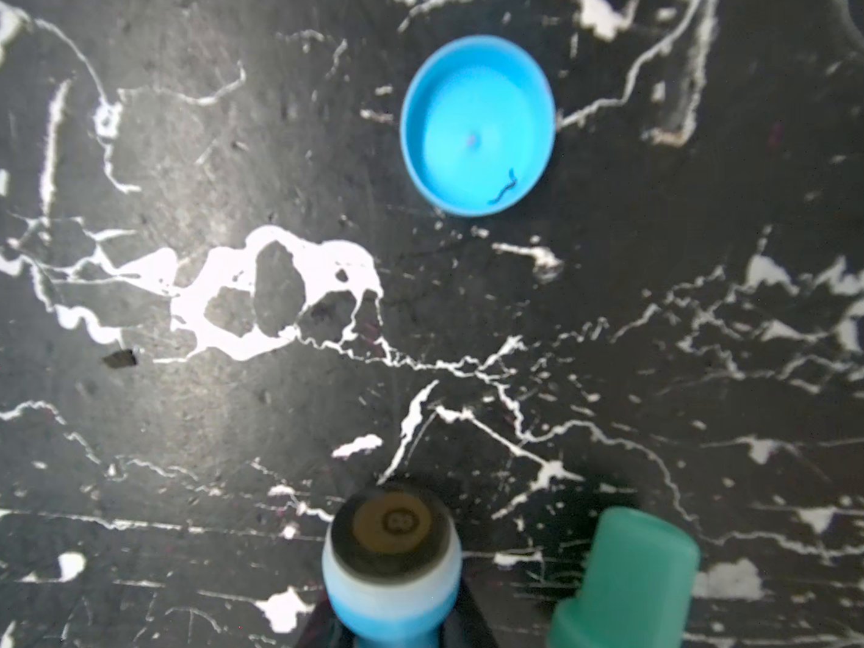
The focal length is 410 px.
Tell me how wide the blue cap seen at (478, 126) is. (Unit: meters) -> From the image, the width of the blue cap seen at (478, 126) is estimated at 0.027 m.
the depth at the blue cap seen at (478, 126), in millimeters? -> The distance between the lens and the blue cap seen at (478, 126) is 75 mm.
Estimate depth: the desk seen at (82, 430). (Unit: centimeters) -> From the viewpoint of this photo, the desk seen at (82, 430) is 9.0 cm away.
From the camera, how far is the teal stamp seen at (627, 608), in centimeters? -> From the viewpoint of this photo, the teal stamp seen at (627, 608) is 7.8 cm away.
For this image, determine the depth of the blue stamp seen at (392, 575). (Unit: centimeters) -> Along the camera's viewing axis, the blue stamp seen at (392, 575) is 7.0 cm out.
